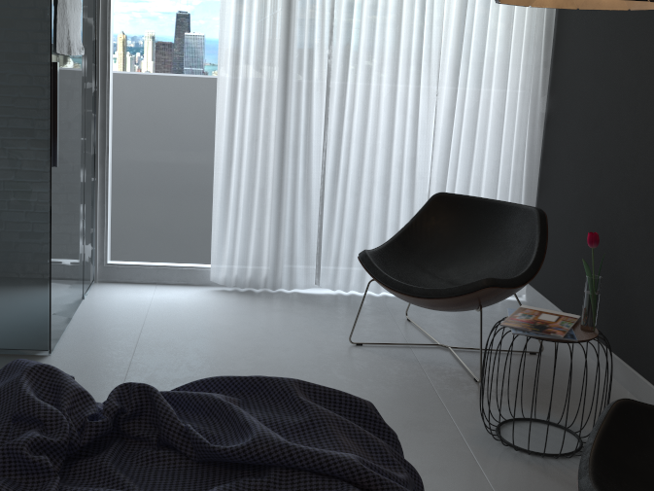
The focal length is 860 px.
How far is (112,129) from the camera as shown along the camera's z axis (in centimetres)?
476

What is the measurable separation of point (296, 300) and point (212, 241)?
23.0 inches

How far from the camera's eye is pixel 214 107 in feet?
15.7

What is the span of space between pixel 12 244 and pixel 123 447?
2074 mm

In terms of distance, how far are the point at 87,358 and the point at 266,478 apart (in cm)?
230

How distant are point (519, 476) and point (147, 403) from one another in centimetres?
159

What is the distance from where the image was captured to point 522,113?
485 cm

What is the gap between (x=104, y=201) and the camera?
4.80 meters

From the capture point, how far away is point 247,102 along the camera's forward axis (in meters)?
4.70

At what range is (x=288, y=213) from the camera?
4867mm

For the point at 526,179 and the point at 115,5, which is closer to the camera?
the point at 115,5

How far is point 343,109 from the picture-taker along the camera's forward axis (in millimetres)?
4694

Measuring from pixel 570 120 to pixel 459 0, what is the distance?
35.1 inches

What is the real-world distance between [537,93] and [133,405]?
361cm

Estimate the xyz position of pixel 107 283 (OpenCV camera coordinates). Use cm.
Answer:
(-126, 22, 488)

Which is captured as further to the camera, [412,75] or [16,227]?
[412,75]

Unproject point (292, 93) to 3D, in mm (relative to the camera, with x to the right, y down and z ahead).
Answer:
(-189, -842, 4731)

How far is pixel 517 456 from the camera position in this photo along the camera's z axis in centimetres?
311

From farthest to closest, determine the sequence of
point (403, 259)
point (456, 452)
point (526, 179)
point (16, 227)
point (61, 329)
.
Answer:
point (526, 179) > point (403, 259) > point (61, 329) > point (16, 227) > point (456, 452)

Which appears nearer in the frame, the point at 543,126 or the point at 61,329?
the point at 61,329

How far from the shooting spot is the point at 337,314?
15.1ft

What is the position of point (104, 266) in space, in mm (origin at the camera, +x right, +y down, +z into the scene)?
(-1280, 123, 4880)

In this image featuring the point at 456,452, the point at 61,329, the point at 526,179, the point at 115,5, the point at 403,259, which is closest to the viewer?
the point at 456,452
